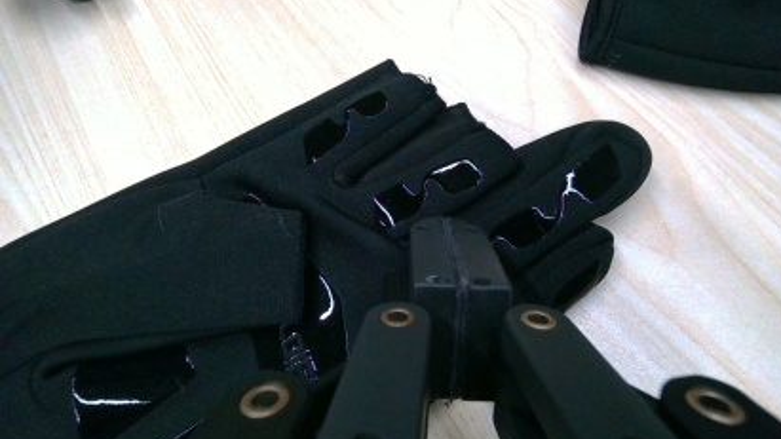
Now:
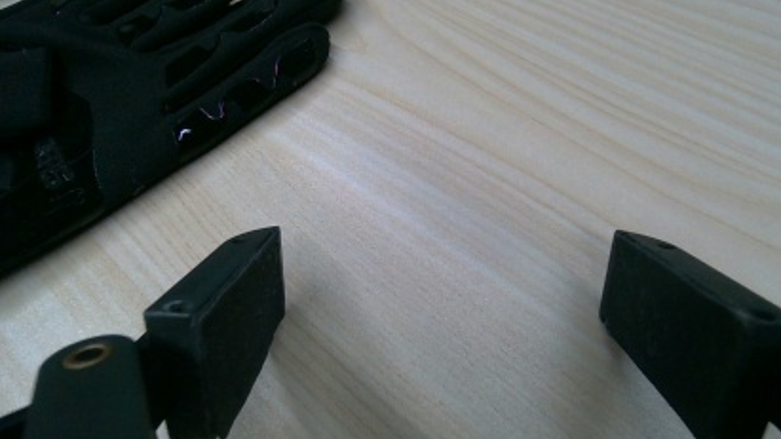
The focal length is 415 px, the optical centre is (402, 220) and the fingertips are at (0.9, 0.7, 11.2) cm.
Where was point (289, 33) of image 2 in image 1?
[573, 245]
